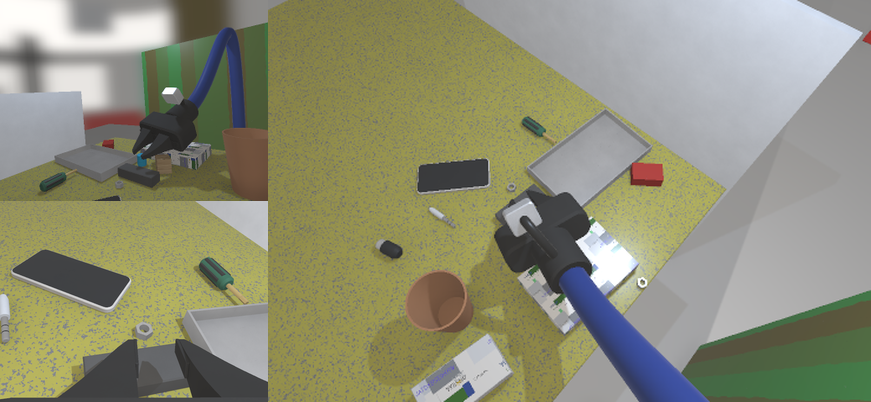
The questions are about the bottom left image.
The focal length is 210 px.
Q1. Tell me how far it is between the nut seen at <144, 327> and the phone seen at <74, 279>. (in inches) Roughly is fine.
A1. roughly 4 in

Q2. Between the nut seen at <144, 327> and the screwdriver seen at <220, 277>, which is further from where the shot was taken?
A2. Looks like the screwdriver.

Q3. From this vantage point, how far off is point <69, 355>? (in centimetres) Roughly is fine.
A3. The depth is 19 cm.

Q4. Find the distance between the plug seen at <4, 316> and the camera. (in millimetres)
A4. 204 mm or so.

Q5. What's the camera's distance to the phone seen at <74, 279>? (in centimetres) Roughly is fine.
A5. Roughly 26 cm.

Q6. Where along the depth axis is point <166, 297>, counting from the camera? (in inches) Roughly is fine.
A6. I'd say 11 in.

